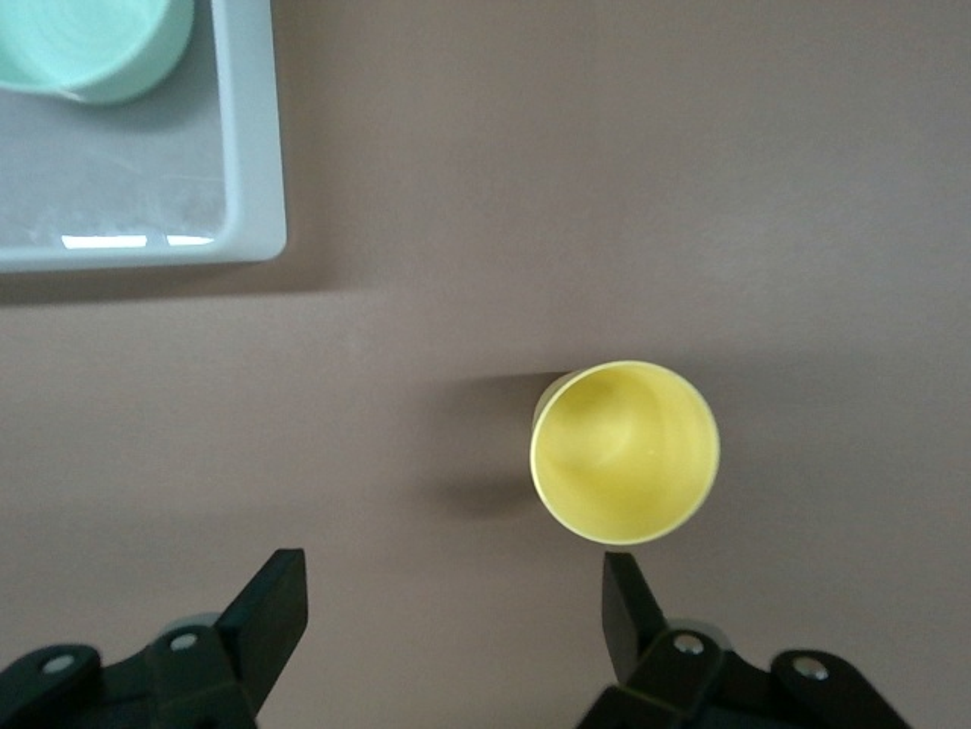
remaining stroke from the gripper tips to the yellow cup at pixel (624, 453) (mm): 151
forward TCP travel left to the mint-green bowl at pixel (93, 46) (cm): 14.3
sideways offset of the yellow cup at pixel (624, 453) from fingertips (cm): right: 8.2
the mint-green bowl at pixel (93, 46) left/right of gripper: left
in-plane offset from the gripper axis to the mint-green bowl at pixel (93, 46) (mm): left: 186 and up: 211
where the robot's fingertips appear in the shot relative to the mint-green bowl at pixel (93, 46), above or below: below
